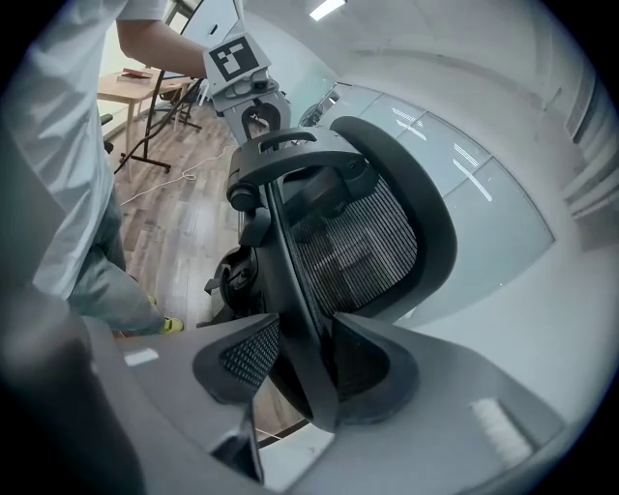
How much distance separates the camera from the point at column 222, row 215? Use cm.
About 124.1 cm.
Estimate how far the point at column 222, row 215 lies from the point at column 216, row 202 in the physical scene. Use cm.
Looks like 16.5 cm.
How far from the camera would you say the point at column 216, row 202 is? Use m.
It's 1.256 m away.
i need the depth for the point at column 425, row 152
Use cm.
132.7 cm.
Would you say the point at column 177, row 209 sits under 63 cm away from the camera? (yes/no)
no
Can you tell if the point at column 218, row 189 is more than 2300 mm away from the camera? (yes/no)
no
